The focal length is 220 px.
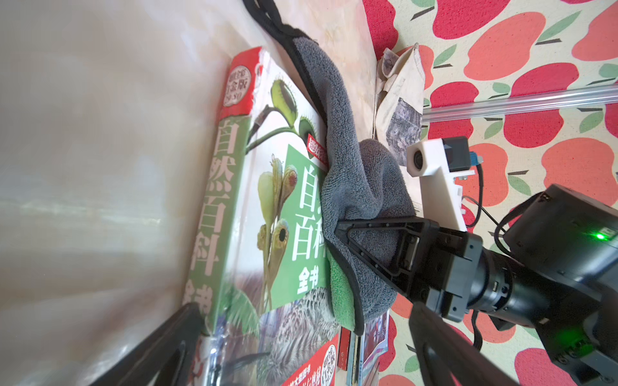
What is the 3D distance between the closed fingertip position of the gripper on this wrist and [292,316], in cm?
7.0

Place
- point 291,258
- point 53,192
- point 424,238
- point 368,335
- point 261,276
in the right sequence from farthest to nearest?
point 368,335 → point 424,238 → point 291,258 → point 261,276 → point 53,192

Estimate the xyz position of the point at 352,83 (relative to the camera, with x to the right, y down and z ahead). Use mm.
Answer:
(80, -167, 364)

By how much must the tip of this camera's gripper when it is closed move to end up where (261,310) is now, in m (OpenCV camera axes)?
(-0.025, 0.015, 0.029)

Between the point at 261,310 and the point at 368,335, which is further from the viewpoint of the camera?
the point at 368,335

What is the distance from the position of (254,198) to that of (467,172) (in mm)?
179

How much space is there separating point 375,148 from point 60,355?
0.762 feet

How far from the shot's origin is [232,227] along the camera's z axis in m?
0.10

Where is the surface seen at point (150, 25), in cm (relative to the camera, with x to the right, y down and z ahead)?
(-6.9, -6.8, 9.6)

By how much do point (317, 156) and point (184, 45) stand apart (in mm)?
110

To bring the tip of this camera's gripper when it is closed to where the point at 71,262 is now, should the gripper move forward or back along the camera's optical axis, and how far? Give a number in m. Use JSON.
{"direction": "back", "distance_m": 0.019}

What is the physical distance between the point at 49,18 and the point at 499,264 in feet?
0.98

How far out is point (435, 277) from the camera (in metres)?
0.17

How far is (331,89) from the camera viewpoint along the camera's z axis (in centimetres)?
17.9

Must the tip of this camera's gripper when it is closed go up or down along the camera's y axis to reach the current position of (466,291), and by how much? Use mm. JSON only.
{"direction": "down", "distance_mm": 20}

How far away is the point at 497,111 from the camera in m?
0.67

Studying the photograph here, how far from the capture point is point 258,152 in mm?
119

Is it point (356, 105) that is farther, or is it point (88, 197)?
point (356, 105)

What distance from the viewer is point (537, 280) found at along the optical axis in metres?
0.18

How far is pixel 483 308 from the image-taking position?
18.6cm

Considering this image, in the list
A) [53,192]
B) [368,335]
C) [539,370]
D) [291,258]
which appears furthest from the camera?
[539,370]

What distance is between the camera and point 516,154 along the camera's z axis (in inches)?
25.07

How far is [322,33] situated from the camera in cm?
25.5

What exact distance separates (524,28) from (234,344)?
2.434ft

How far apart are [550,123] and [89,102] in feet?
3.15

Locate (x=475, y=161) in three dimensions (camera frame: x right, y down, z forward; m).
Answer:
(0.150, -0.023, 0.190)

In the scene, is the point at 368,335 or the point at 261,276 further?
the point at 368,335
